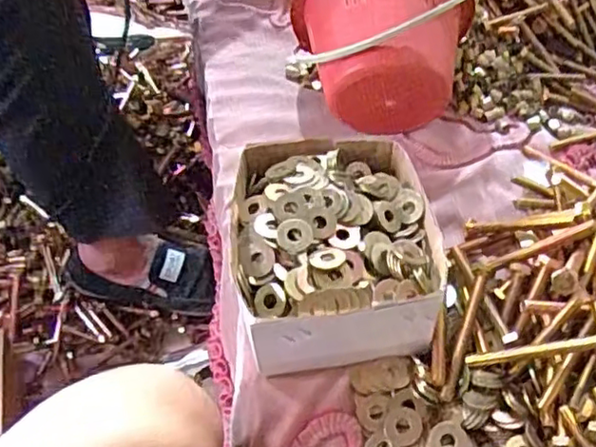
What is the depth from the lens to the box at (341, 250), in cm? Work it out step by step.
Opposite edges: (338, 140), (338, 367)
True size across the view ≈ 17.4 cm
Size in pixels = 367 - 140 = 227 px
Focal length ≈ 630 px
Distance = focal length * true size / size in pixels = 630 * 17.4 / 227 = 48.3 cm
